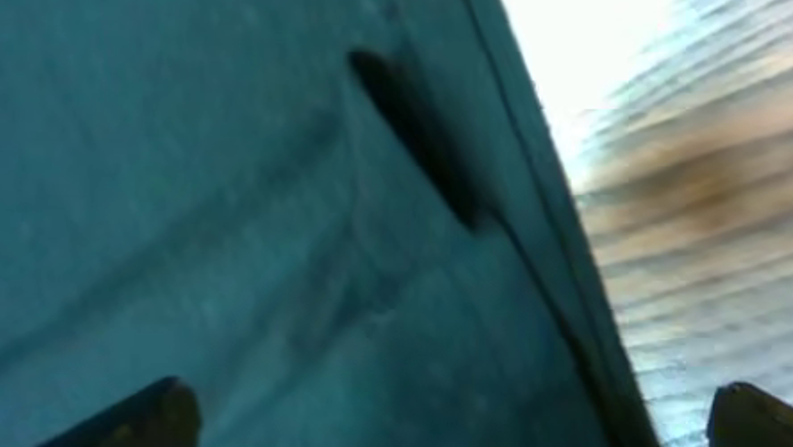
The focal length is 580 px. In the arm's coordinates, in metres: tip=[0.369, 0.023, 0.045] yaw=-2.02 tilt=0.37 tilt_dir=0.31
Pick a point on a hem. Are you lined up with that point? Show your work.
Hem: pixel (511, 220)
Going straight down, the gripper lands at: (508, 305)
Offset right in the picture ~ 0.001 m
Offset up in the picture ~ 0.021 m
Picture right, in the arm's axes = (cos(yaw), sin(yaw)) = (cos(-2.02), sin(-2.02)) = (-0.434, -0.901)
Picture up, in the arm's axes = (-sin(yaw), cos(yaw)) = (0.901, -0.434)
Move = offset right * picture right + offset up * picture up = 0.001 * (-0.434, -0.901) + 0.021 * (0.901, -0.434) = (0.018, -0.010) m
New position = tip + move = (0.369, 0.023) + (0.018, -0.010) = (0.387, 0.013) m
Distance to move = sqrt(0.018**2 + (-0.010)**2) = 0.021 m
Lined up (within 0.02 m)? 0.021 >= 0.02, so no
